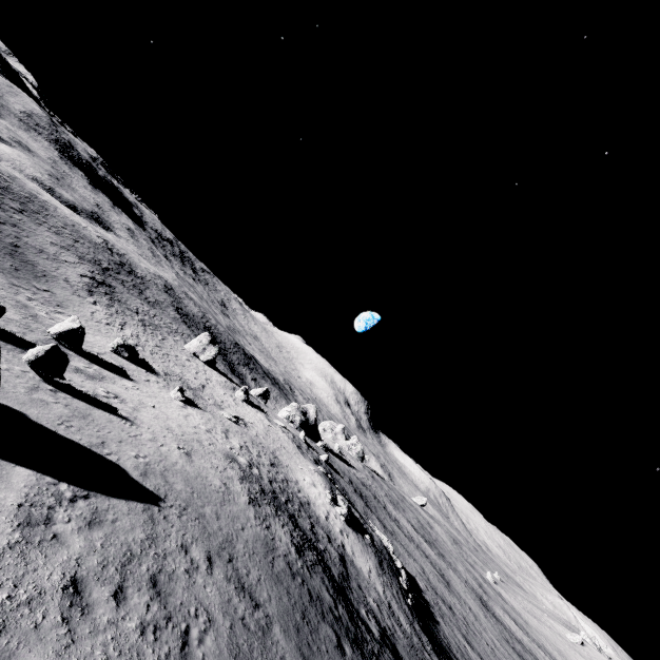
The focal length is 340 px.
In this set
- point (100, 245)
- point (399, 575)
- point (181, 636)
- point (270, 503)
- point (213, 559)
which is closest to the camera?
point (181, 636)

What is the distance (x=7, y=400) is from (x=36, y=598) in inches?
320

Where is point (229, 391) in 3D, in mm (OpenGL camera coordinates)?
(-16099, -9909, -53369)

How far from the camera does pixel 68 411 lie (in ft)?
44.6

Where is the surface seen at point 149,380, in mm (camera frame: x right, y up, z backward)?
(-17097, -4782, -31569)

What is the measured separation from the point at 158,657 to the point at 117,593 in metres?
1.67

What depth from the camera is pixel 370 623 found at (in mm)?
18238

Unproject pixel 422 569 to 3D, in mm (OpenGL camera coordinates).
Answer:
(14542, -38163, -53385)

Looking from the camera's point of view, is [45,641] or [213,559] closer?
[45,641]

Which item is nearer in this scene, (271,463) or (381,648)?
(381,648)

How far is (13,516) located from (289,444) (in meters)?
39.1

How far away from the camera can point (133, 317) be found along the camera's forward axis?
52705 millimetres

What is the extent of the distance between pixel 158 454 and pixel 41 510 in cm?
746

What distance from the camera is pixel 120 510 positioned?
1028 centimetres

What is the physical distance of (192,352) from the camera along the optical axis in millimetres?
60754

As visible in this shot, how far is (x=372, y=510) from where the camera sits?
59.8 meters

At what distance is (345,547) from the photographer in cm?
2715

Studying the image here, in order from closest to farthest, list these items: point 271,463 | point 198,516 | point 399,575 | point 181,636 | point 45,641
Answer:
point 45,641 → point 181,636 → point 198,516 → point 271,463 → point 399,575

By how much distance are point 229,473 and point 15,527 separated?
1348 centimetres

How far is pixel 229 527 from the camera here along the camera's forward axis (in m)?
14.3

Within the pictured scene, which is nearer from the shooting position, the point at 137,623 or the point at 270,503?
the point at 137,623

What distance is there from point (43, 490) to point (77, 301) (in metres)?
41.6

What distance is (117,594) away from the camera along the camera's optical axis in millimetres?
7681
